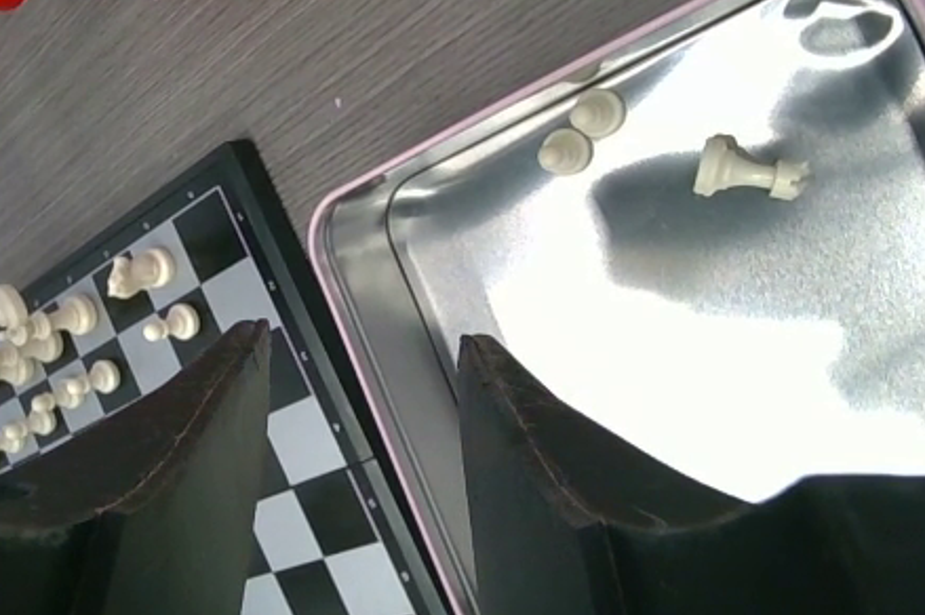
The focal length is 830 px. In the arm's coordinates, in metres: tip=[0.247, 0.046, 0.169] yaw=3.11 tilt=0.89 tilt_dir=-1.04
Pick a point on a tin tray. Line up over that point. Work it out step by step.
Tin tray: at (768, 344)
Going straight down, the gripper lands at: (616, 245)
Offset right in the picture ≈ 0.049 m
Offset up in the picture ≈ -0.026 m
Picture right, in the arm's axes = (cos(yaw), sin(yaw)) = (cos(3.11), sin(3.11)) = (-1.000, 0.032)
Picture up, in the arm's axes = (-sin(yaw), cos(yaw)) = (-0.032, -1.000)
Move = offset right × picture right + offset up × picture up = 0.049 × (-1.000, 0.032) + (-0.026) × (-0.032, -1.000) = (-0.048, 0.028) m
New position = tip + move = (0.247, 0.046) + (-0.048, 0.028) = (0.199, 0.074) m
Distance to move = √((-0.048)² + 0.028²) = 0.056 m
Lined up before moving (within 0.02 m)? 0.056 ≥ 0.02, so no
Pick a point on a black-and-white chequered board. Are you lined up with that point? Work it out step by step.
Black-and-white chequered board: at (338, 578)
Going straight down, the gripper lands at: (616, 245)
Offset right in the picture ≈ -0.104 m
Offset up in the picture ≈ -0.149 m
Picture right, in the arm's axes = (cos(yaw), sin(yaw)) = (cos(3.11), sin(3.11)) = (-1.000, 0.032)
Picture up, in the arm's axes = (-sin(yaw), cos(yaw)) = (-0.032, -1.000)
Move = offset right × picture right + offset up × picture up = -0.104 × (-1.000, 0.032) + (-0.149) × (-0.032, -1.000) = (0.109, 0.146) m
New position = tip + move = (0.247, 0.046) + (0.109, 0.146) = (0.356, 0.192) m
Distance to move = √(0.109² + 0.146²) = 0.182 m
Lined up (within 0.02 m)? 0.182 ≥ 0.02, so no
